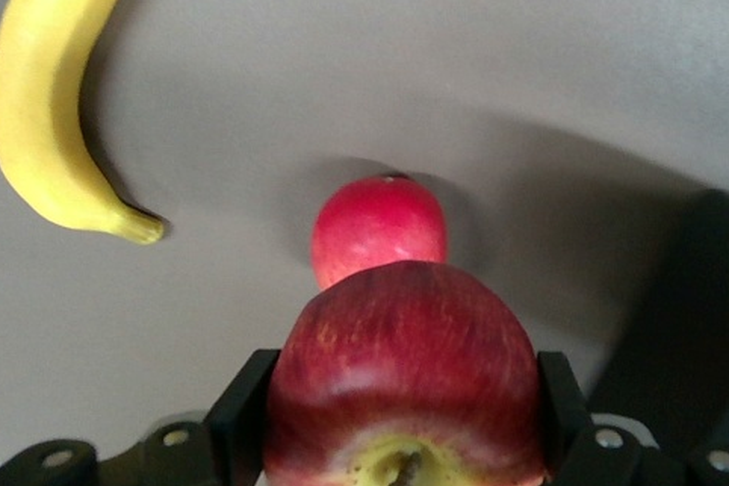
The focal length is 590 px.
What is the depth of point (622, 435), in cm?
11.2
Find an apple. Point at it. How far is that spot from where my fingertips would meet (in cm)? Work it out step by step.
Where the fingertips would meet: pixel (408, 394), depth: about 16.4 cm
Apple: pixel (404, 409), depth: about 12.2 cm
Ahead = object depth - fingertip depth = 12.2 - 16.4 = -4.2 cm
Right of the fingertips: about 0.2 cm
Down from the fingertips: about -1.3 cm
Straight-line distance = sqrt(ahead^2 + right^2 + down^2) = sqrt((-4.2)^2 + 0.2^2 + (-1.3)^2) = 4.4 cm
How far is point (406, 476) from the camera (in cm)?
12.8
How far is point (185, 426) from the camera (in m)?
0.114
